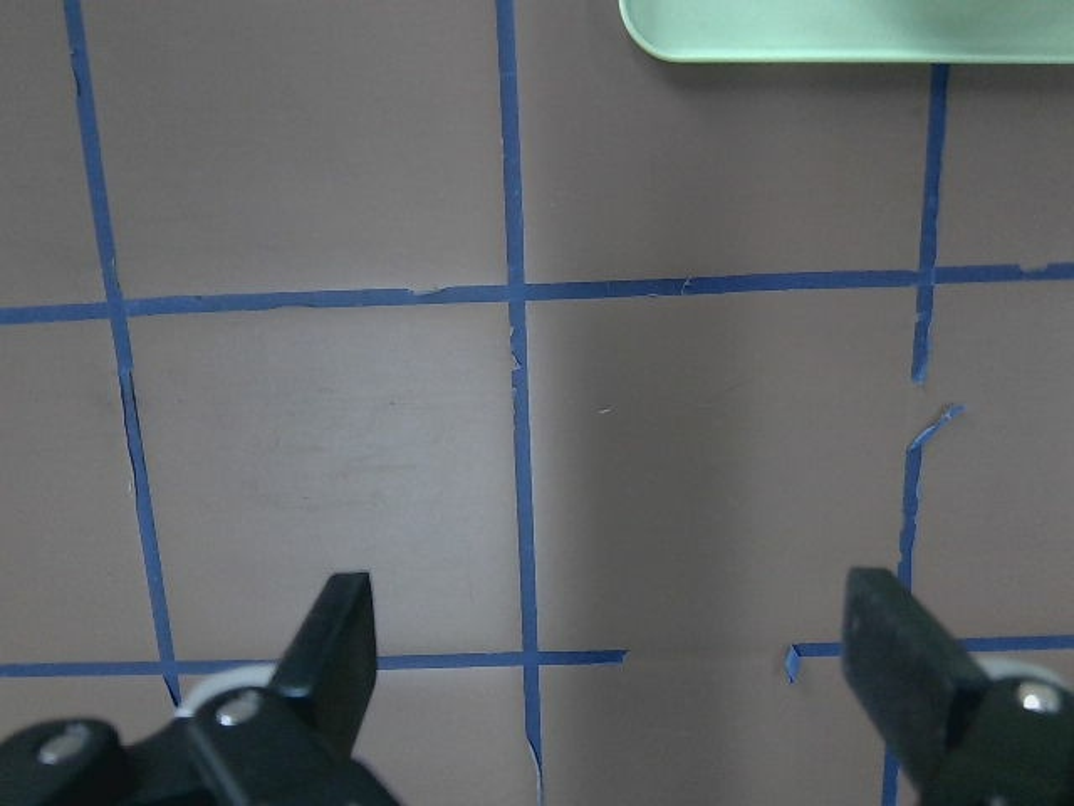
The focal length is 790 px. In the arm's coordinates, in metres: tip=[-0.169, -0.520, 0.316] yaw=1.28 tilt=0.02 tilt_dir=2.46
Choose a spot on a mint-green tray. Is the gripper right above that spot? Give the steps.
Mint-green tray: pixel (1031, 32)
Going straight down, the gripper lands at: (577, 367)
Error right in the image ≈ 0.247 m
Error up in the image ≈ 0.182 m
Image right, in the arm's axes = (cos(yaw), sin(yaw)) = (cos(1.28), sin(1.28)) = (0.287, 0.958)
Image up, in the arm's axes = (-sin(yaw), cos(yaw)) = (-0.958, 0.287)
Move = error right × image right + error up × image up = 0.247 × (0.287, 0.958) + 0.182 × (-0.958, 0.287) = (-0.103, 0.289) m
New position = tip + move = (-0.169, -0.520) + (-0.103, 0.289) = (-0.272, -0.231) m
Length of the move = √((-0.103)² + 0.289²) = 0.307 m
Lined up (within 0.02 m)? 0.307 ≥ 0.02, so no
